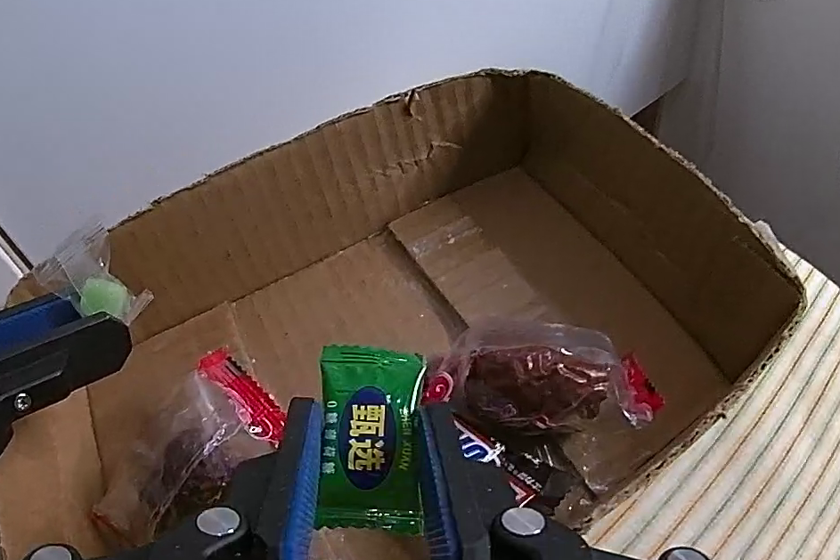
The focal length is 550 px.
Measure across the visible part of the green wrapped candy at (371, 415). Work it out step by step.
True span ≈ 4.2 cm
Edges: (368, 529), (373, 346)
Apparent span = √((373 − 368)² + (529 − 346)²) = 183 px
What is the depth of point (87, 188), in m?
0.232
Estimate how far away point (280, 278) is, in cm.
24.8
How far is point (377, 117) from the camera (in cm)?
22.6
